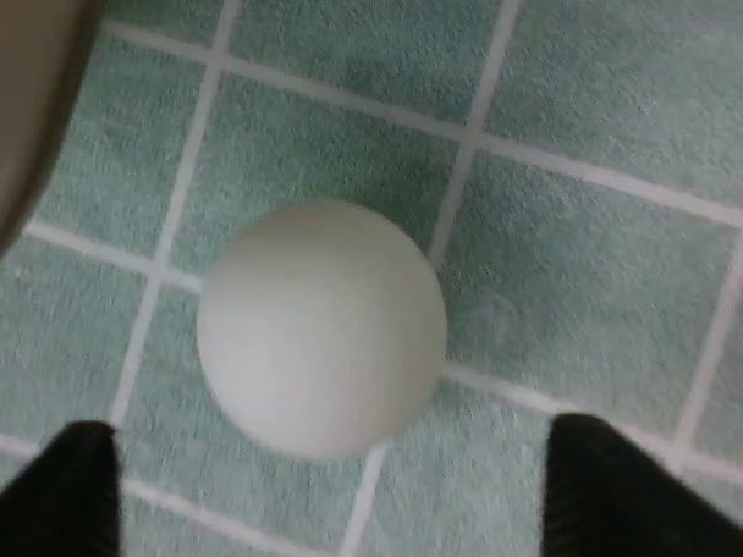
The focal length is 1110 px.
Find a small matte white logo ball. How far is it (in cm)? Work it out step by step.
Location: (323, 308)
Edge pixels: (321, 202), (321, 458)
Size in pixels = 458 - 202 = 256 px
Real size: about 4.1 cm
Depth = focal length * real size / size in pixels = 1110 * 4.1 / 256 = 17.8 cm
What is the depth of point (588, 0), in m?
0.193
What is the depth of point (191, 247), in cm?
20.8
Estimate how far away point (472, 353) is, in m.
0.199
